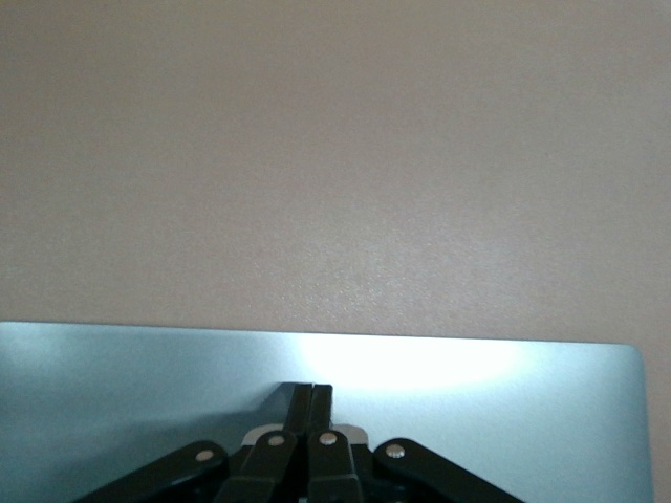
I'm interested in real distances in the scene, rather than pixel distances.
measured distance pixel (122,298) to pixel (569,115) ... 10.1 inches.
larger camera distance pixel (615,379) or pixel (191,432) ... Pixel (615,379).
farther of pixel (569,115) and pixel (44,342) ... Pixel (569,115).
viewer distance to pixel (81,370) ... 6.2 inches.
